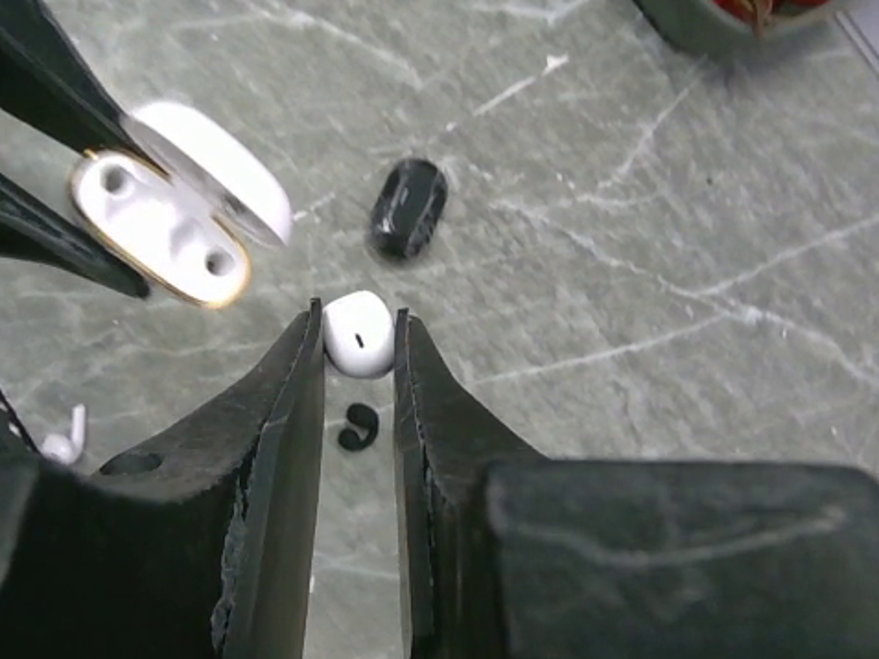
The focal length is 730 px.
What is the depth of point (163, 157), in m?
0.190
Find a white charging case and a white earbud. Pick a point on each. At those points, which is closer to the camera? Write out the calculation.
White charging case: pixel (172, 218), depth: about 19.0 cm
White earbud: pixel (356, 321), depth: about 14.3 cm
Comparison: 14.3 < 19.0
Answer: white earbud
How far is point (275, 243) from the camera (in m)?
0.197
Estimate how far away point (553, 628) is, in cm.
2.9
